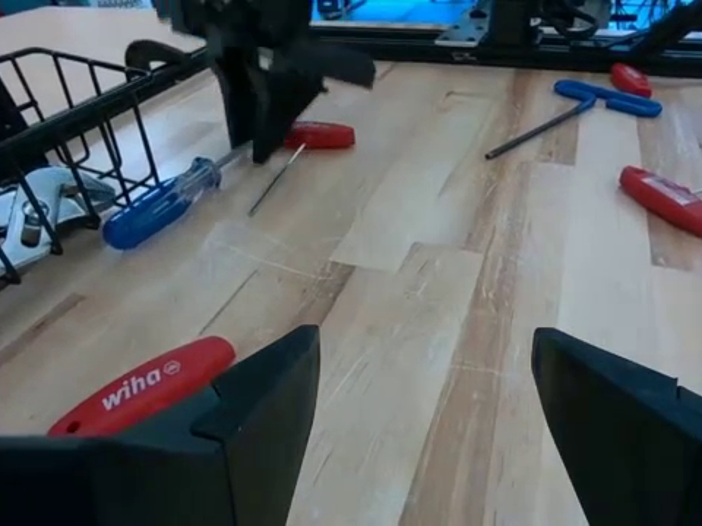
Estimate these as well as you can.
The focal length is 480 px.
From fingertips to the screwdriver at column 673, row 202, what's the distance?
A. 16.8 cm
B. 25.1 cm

B.

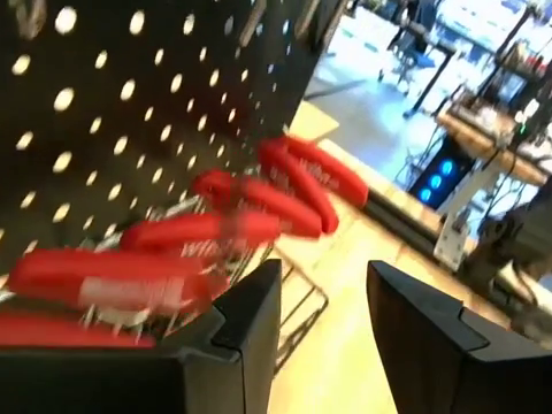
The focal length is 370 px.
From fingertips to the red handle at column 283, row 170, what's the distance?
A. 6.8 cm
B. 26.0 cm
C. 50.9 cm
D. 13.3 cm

D.

